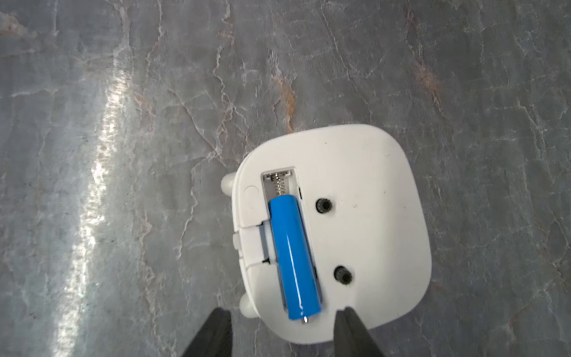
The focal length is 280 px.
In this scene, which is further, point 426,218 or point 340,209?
point 426,218

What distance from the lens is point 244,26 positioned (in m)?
0.179

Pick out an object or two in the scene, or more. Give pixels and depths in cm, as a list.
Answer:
- spring [279,183]: 13.4 cm
- battery [294,261]: 12.1 cm

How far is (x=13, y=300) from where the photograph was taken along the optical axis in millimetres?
141

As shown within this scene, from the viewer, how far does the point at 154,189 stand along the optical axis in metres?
0.158

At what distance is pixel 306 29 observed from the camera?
18.6cm

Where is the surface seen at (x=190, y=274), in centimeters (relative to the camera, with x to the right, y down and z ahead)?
(-5.2, 4.9, 15.6)

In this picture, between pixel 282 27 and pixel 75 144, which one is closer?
pixel 75 144

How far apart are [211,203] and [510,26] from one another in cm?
25.1

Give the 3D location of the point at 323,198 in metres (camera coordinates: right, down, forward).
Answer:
(0.017, 0.008, 0.130)

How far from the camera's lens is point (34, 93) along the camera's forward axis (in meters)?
0.155

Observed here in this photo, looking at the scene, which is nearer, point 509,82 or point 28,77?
point 28,77

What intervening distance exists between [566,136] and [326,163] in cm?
20.0

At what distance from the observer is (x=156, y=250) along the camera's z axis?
0.507 ft

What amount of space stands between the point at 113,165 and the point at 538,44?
310 mm

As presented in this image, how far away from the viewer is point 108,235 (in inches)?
5.97

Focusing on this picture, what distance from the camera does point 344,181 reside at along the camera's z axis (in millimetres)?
135

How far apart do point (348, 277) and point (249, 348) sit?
7.2 cm
